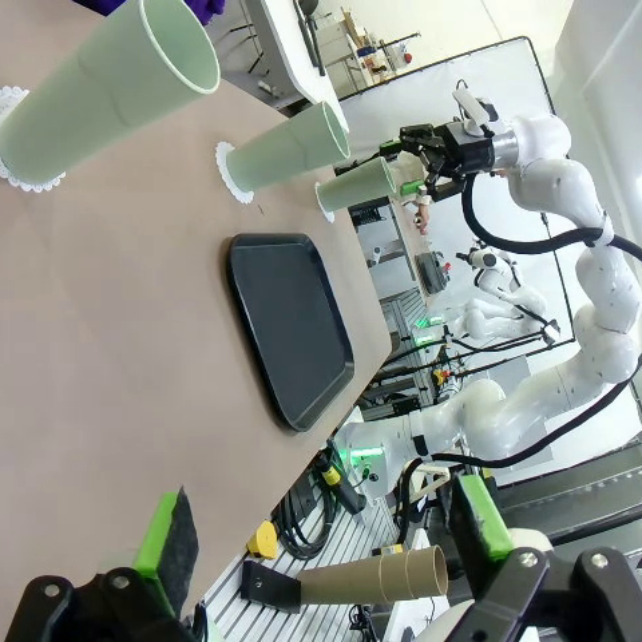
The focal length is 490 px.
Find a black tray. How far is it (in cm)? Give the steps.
Position in the image: (277, 274)
Edges: (262, 234), (323, 410)
Size in pixels = sqrt((323 - 262)**2 + (410 - 234)**2) = 186 px
Real size ~ 27.7 cm
Distance = focal length * real size / size in pixels = 490 * 27.7 / 186 = 73.0 cm
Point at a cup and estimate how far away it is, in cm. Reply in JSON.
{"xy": [146, 63], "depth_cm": 22.6}
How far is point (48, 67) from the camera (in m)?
0.346
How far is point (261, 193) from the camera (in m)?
0.789
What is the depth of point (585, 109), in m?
4.156
